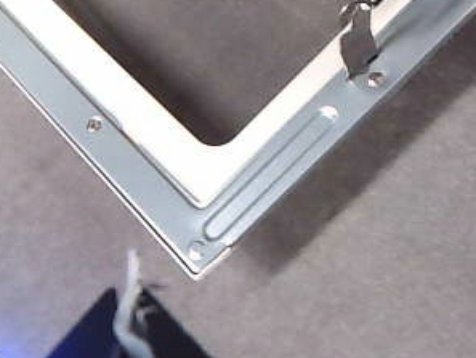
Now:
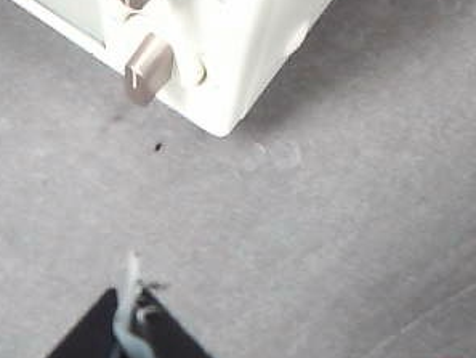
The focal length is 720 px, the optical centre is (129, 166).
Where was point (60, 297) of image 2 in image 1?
[406, 260]
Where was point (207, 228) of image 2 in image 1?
out of view
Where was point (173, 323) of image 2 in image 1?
on the gripper
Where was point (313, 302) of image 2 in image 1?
out of view
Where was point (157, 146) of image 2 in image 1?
out of view
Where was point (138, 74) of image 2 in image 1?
out of view
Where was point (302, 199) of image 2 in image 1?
out of view
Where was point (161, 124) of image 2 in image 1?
out of view
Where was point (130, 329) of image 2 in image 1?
on the gripper
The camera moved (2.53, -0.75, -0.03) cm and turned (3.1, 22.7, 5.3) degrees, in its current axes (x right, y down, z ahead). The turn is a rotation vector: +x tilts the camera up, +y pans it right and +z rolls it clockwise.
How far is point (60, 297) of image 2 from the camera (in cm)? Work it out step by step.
Same point in image 1: (406, 260)
Lens distortion: small
With the camera's turn undone = (406, 260) rotated by (-3.1, -22.7, -5.3) degrees = (118, 281)
Disparity in x = 118 − 60 = 58 px
Pixels from centre = 118 − 129 = -11 px
Depth = (focal length × move right − pixels from centre × move ahead) / disparity = (720 × 2.53 − (-11) × (-0.03)) / 58 = (1821.6 − 0.33) / 58 = 1821.27 / 58 = 31.4 cm
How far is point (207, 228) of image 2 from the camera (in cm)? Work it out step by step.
Same point in image 1: out of view, so can't triangulate
Depth by eye ≈ 32.8 cm
